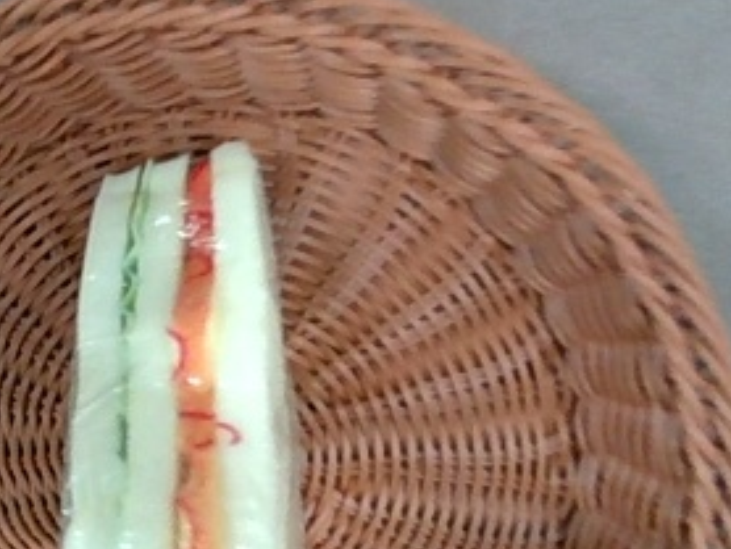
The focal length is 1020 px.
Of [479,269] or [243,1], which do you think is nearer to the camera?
[243,1]

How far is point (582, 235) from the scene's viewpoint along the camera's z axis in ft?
0.898

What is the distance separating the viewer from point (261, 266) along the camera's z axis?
0.259 m

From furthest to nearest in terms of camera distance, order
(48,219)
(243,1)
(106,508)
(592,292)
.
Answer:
(48,219), (592,292), (243,1), (106,508)

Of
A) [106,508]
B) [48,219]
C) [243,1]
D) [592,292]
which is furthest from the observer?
[48,219]

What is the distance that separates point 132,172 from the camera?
11.24 inches

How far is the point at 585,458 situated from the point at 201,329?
0.439ft

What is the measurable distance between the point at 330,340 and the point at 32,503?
114 millimetres

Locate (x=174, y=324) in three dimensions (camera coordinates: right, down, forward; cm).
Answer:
(-4.8, 1.2, 25.0)

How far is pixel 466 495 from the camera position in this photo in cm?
32.5

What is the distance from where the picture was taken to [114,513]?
0.754ft

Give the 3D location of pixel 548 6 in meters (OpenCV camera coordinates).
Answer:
(0.051, -0.078, 0.308)

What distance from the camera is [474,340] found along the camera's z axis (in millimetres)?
314

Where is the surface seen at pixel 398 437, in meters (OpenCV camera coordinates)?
(0.009, 0.050, 0.320)

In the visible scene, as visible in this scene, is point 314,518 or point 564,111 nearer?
point 564,111

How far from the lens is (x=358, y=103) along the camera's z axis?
0.286m

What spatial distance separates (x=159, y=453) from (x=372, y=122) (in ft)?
0.382

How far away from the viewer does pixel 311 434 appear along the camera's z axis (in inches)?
12.58

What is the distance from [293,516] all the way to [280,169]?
0.110m

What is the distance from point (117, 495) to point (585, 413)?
0.148 meters

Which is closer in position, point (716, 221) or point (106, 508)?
point (106, 508)

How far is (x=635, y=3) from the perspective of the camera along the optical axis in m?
0.308

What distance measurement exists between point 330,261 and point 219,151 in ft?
0.168
